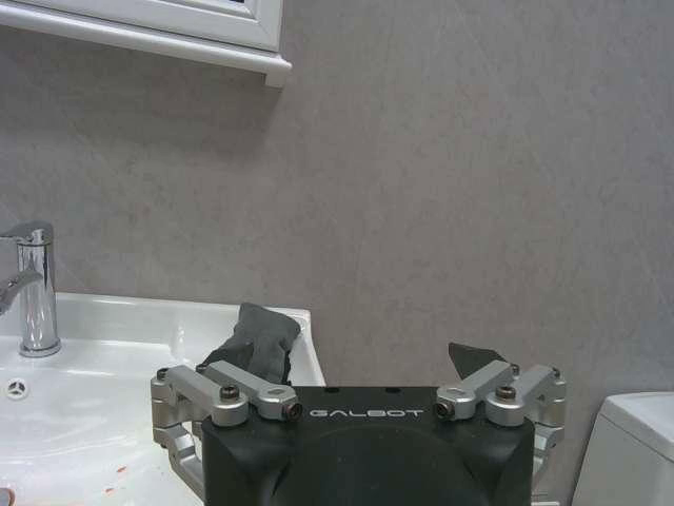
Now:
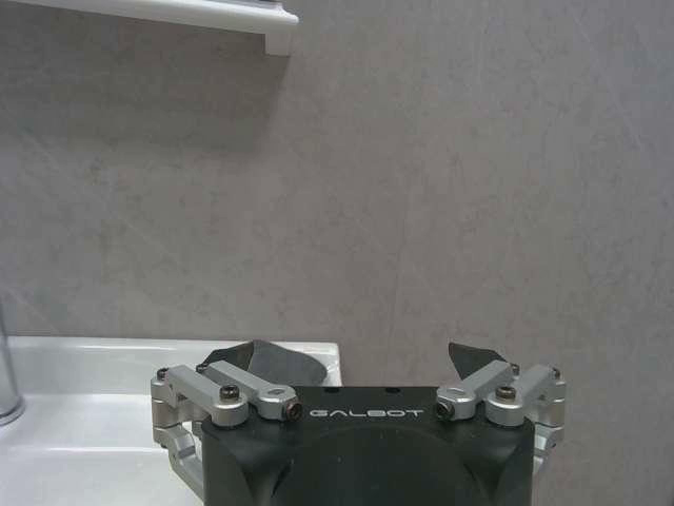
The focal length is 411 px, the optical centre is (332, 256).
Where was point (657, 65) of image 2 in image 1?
[553, 110]
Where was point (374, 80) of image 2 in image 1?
[344, 109]
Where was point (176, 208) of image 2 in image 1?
[189, 196]
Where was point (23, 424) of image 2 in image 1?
[60, 358]
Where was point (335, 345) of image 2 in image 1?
[308, 311]
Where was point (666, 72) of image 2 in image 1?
[559, 115]
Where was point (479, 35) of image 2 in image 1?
[423, 80]
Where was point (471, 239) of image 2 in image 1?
[416, 233]
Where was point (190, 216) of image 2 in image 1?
[200, 203]
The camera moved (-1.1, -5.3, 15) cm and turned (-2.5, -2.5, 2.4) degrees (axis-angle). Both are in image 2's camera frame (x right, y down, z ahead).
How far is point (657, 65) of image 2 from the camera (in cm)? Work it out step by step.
In image 1: (553, 110)
Lens distortion: small
Without the rotation = (553, 110) rotated by (2.5, 2.5, -2.4) degrees = (574, 76)
Parallax in x = 574 - 657 = -83 px
Pixels from centre = 574 - 332 = 242 px
Depth = (focal length * move right - pixels from centre * move ahead) / parallax = (411 * (-1.1) - 242 * 15) / (-83) = (-452.1 - 3630) / (-83) = -4082.1 / (-83) = 49.2 cm
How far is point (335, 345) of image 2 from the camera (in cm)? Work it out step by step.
In image 1: (308, 311)
Lens distortion: small
Without the rotation = (308, 311) rotated by (2.5, 2.5, -2.4) degrees = (328, 293)
Parallax in y = 293 - 345 = -52 px
Pixels from centre = 293 - 256 = 37 px
Depth = (focal length * move down - pixels from centre * move ahead) / parallax = (411 * (-5.3) - 37 * 15) / (-52) = (-2178.3 - 555) / (-52) = -2733.3 / (-52) = 52.6 cm
